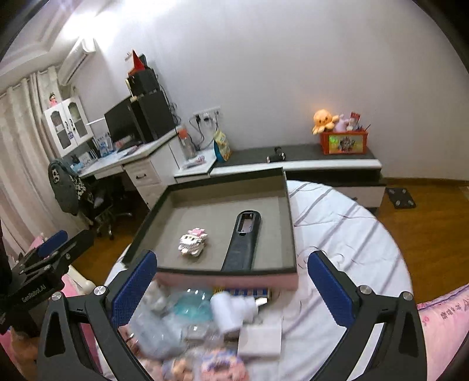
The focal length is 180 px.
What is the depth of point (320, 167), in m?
0.972
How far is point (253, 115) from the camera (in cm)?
125.4
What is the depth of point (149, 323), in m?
0.213
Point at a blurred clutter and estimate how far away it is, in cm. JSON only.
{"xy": [205, 319], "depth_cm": 21.1}
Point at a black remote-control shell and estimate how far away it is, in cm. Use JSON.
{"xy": [243, 240], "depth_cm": 29.0}
